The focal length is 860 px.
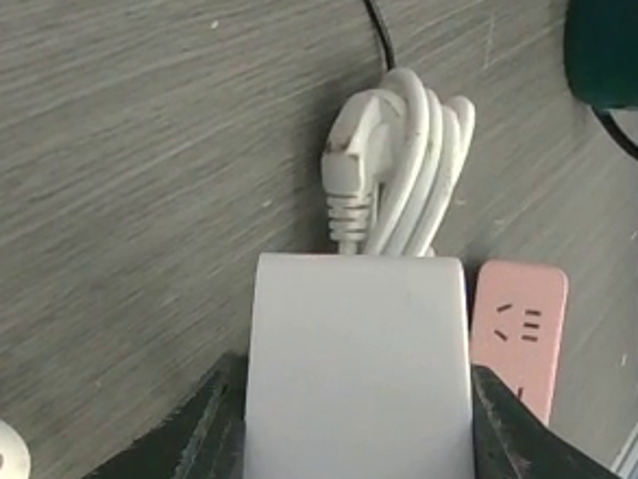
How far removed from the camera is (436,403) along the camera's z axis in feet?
0.379

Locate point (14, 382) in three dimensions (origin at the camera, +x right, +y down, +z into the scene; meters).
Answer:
(-0.080, 0.038, 0.230)

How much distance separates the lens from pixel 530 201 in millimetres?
486

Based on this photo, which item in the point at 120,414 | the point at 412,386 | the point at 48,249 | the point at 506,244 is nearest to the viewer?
the point at 412,386

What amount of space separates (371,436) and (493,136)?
34.3 centimetres

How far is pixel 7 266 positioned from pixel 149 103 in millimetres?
64

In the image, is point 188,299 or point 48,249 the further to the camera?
point 188,299

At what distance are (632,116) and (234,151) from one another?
0.428 metres

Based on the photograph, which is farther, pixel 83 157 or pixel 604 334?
pixel 604 334

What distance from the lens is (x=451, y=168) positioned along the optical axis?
0.329 m

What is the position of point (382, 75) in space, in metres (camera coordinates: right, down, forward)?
(0.026, -0.067, 0.351)

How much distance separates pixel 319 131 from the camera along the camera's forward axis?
0.322m

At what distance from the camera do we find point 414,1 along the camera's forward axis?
364mm

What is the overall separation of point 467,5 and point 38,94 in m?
0.235

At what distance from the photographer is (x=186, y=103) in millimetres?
268

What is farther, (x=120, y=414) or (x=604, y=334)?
(x=604, y=334)

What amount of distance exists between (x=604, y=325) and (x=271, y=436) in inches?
21.99

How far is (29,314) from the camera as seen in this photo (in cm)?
23.2

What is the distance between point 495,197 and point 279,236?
17.5 centimetres

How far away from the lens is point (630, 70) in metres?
0.480

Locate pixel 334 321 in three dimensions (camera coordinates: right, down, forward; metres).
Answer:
(0.002, 0.012, 0.122)

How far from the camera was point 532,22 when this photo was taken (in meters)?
0.460

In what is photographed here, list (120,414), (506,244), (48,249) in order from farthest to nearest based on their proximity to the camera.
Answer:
(506,244) > (120,414) > (48,249)
